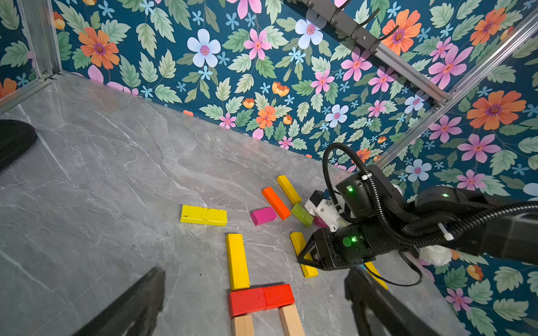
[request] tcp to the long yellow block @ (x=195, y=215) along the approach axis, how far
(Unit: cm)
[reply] approx. 22.1 cm
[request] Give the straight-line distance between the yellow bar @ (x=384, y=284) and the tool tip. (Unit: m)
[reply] approx. 0.054 m
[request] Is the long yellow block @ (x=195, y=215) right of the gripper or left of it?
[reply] left
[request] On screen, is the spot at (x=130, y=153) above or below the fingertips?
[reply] above
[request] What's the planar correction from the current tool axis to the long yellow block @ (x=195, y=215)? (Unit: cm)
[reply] 12.4 cm to the left; 14.8 cm down
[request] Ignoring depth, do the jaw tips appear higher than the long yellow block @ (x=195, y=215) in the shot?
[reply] no
